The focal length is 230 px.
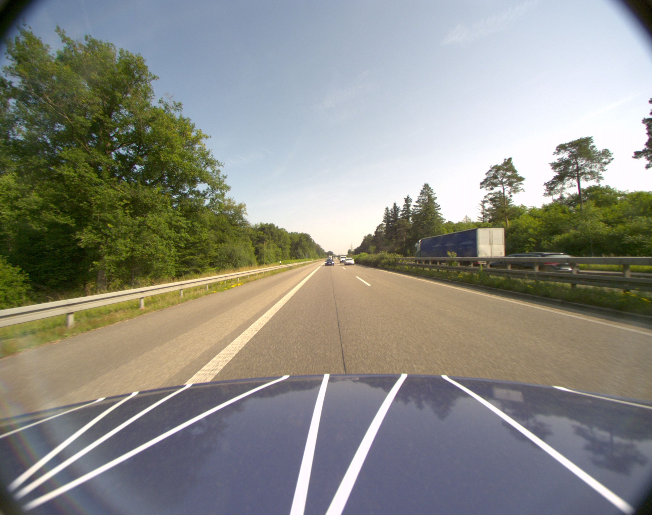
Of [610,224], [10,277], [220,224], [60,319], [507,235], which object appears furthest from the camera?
[220,224]

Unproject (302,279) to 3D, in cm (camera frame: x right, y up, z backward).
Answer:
(-191, -153, -1787)

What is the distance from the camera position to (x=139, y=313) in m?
7.15

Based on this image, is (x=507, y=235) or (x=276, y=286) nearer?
(x=276, y=286)

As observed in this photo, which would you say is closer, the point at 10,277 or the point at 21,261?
the point at 10,277

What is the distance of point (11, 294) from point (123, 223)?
23.0 feet

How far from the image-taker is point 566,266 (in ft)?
24.5

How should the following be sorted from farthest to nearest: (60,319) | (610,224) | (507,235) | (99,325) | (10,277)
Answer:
(610,224) → (507,235) → (10,277) → (99,325) → (60,319)

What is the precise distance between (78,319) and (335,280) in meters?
12.5

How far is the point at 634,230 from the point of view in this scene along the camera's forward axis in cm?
2536

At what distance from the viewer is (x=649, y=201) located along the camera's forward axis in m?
30.2

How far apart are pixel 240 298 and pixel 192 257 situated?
755 inches

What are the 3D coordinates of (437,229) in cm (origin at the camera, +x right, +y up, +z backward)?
(3642, 1022, -7564)

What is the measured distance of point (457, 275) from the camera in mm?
13810

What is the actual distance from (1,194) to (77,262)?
970 cm

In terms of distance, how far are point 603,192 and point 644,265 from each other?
60278 mm

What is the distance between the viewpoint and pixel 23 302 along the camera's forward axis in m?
13.0

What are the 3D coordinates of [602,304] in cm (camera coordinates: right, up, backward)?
(697, -111, -580)

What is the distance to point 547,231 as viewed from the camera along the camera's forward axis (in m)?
38.4

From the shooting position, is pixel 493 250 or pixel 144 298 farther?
pixel 493 250

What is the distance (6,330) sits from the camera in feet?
13.7

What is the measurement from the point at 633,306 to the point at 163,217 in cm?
2061

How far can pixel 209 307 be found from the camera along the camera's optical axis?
835 cm
